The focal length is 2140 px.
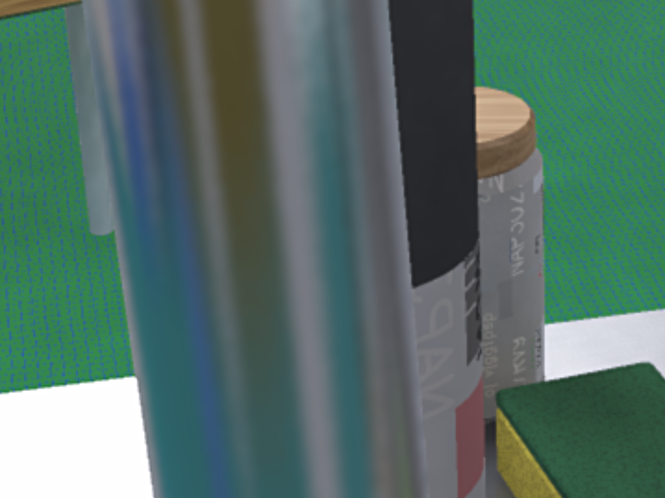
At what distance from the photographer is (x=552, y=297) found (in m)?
2.350

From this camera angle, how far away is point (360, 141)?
1.006 ft

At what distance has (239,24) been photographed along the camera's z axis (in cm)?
29.2

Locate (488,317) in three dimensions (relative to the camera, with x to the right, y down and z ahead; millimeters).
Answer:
(59, 26, 815)

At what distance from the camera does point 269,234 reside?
0.304 metres

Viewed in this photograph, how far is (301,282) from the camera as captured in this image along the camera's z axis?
0.308 meters

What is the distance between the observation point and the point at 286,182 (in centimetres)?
30.2

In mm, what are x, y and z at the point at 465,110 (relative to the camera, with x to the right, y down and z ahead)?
(38, -40, 612)

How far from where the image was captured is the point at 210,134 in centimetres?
29.9

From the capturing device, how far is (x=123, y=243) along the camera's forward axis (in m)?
0.319

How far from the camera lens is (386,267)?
316 mm
